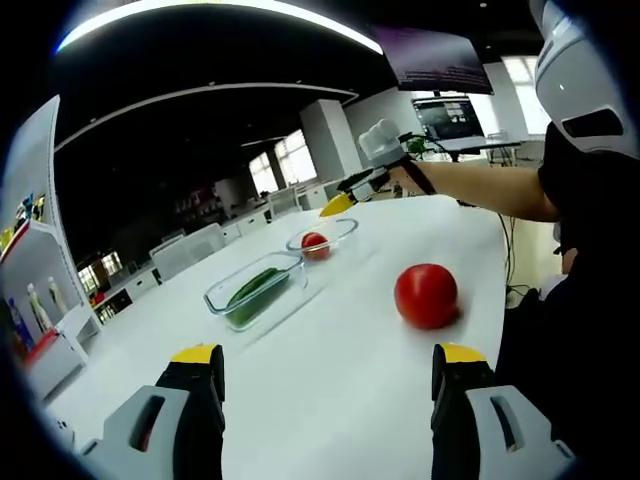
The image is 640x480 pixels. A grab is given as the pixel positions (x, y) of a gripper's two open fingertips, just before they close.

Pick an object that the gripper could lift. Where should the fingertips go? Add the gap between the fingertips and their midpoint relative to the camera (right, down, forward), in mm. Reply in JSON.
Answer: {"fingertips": [[393, 289], [459, 301]], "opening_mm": 83, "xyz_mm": [106, 58, 209]}

